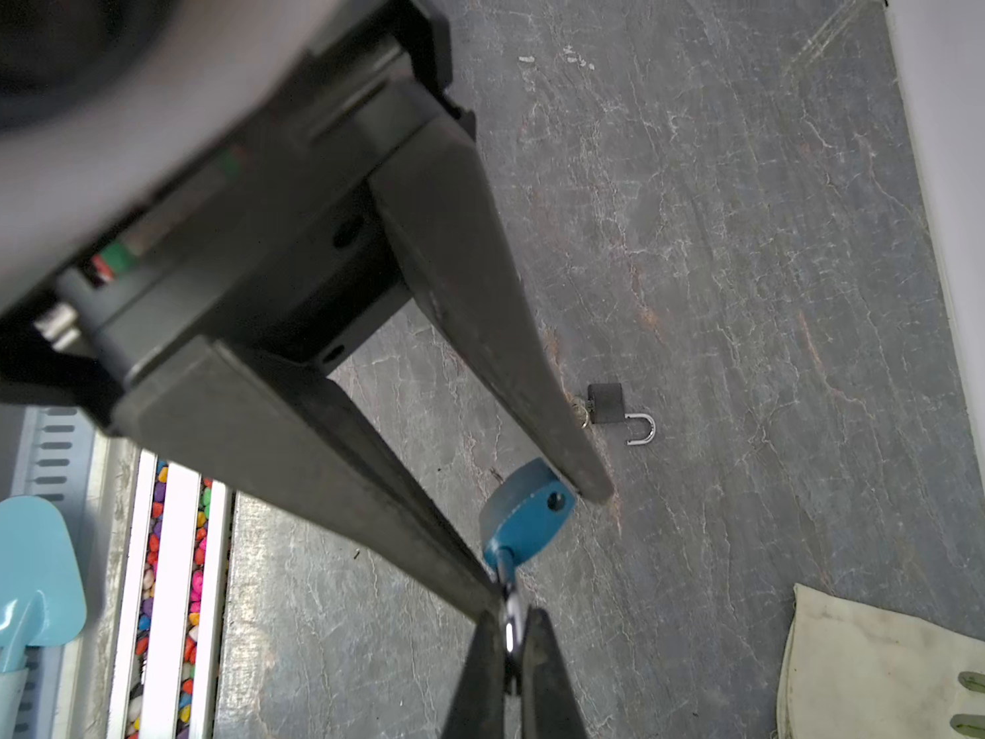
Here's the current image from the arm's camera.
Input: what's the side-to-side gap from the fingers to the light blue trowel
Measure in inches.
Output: left 11.9 inches
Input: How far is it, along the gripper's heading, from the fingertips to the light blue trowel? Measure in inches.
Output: 5.2 inches
